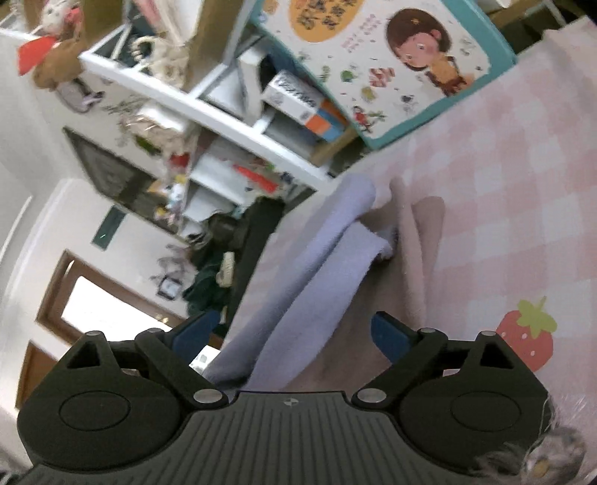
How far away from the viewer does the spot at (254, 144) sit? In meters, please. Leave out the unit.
0.494
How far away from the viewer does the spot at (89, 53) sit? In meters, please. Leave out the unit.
0.372
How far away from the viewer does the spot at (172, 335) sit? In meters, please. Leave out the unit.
0.094
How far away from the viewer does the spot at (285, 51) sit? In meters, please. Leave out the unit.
0.336
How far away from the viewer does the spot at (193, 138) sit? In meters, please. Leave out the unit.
0.651
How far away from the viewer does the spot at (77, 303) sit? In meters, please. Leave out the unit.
2.124
